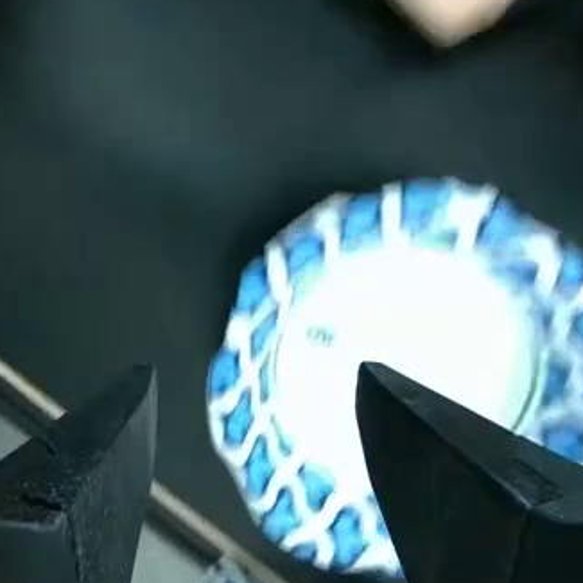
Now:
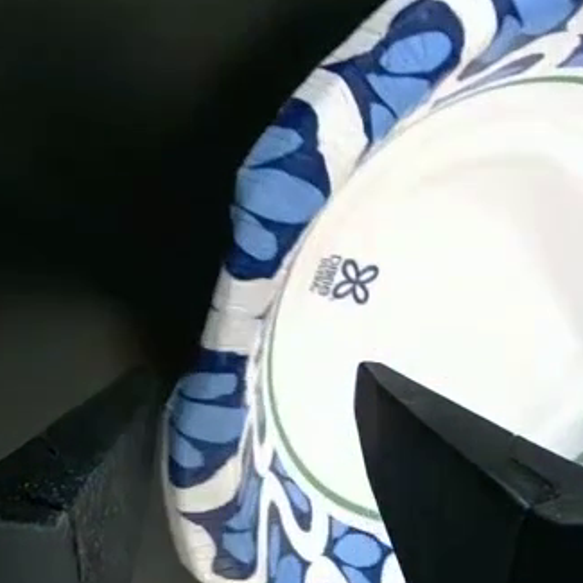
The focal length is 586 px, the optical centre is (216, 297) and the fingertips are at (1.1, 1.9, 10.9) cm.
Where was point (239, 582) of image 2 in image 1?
[233, 452]
